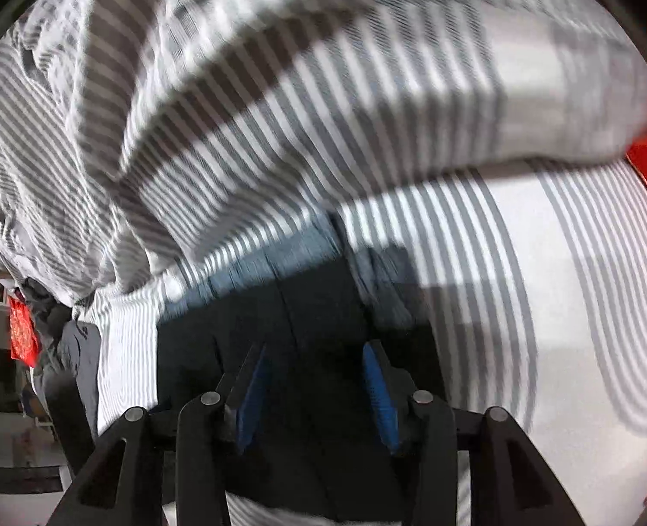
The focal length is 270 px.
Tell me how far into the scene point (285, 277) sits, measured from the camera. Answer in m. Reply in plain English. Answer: Somewhere near 0.16 metres.
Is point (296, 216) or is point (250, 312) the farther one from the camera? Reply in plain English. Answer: Point (296, 216) is further away.
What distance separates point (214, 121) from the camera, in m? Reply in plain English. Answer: The depth is 0.15 metres.
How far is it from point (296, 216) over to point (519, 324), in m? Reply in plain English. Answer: 0.22 metres
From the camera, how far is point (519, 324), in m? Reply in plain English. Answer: Looks like 0.15 metres.
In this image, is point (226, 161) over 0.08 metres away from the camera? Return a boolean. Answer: True
